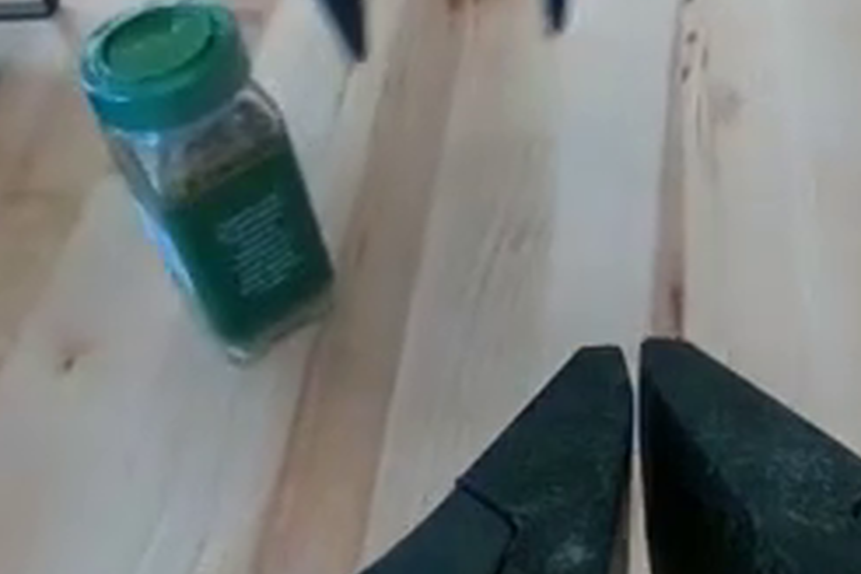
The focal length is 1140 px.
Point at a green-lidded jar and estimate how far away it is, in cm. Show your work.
Location: (183, 106)
Edges: (141, 207), (287, 141)
Size in pixels = sqrt((287 - 141)^2 + (207 - 141)^2) = 160 px
True size ≈ 4.4 cm
Depth = focal length * true size / size in pixels = 1140 * 4.4 / 160 = 31.4 cm
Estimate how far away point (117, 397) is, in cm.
35.6
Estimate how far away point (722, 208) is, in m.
0.38
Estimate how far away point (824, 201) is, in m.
0.38
